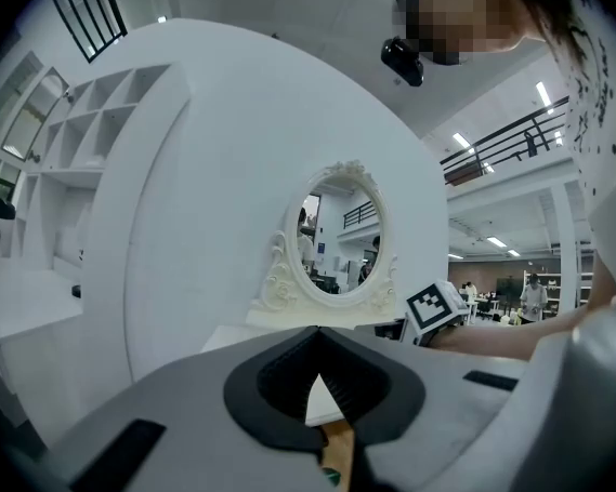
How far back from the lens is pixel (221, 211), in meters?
0.659 meters
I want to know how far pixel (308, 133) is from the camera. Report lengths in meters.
0.778 meters
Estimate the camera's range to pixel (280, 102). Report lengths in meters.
0.764 meters
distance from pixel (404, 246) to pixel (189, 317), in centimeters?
113.5 centimeters
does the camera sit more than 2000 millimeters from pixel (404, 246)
No
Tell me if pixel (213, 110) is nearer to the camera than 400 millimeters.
No
